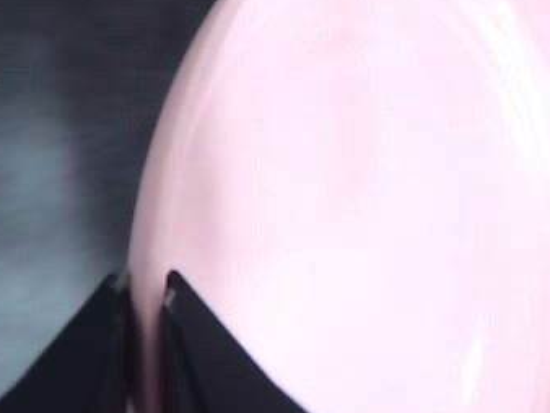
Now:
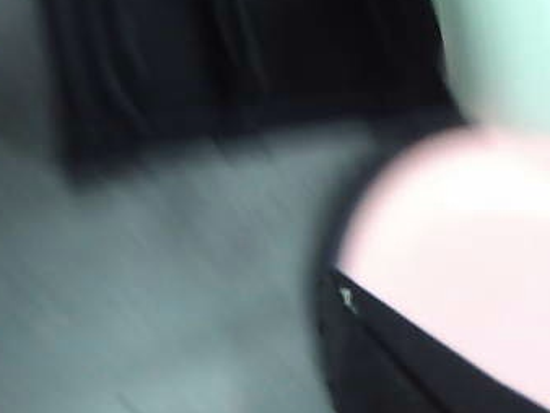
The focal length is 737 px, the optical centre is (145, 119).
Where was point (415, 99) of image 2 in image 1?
out of view
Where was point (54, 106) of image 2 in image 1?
out of view
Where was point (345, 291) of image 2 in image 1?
on the gripper
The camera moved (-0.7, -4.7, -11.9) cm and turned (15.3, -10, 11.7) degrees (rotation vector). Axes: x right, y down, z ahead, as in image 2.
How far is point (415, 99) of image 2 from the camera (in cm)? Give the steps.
In image 1: out of view, so can't triangulate
Depth by eye ≈ 35.7 cm
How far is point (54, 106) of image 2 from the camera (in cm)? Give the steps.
In image 1: out of view, so can't triangulate
Depth by eye ≈ 35.2 cm
